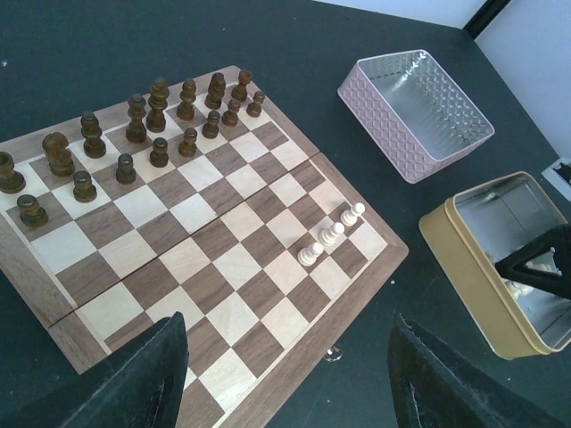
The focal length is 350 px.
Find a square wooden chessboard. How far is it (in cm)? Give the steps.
Location: (199, 240)
Endpoints: (66, 122), (307, 374)
Apparent span = √((307 - 66)² + (374 - 122)²) = 349 px
True span ≈ 28.6 cm
Distance from the camera = focal length × true span / apparent span = 350 × 28.6 / 349 = 28.7 cm
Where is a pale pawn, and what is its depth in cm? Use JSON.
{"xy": [308, 254], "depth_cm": 30.3}
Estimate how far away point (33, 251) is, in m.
0.237
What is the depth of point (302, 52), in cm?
50.3
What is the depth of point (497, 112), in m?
0.642
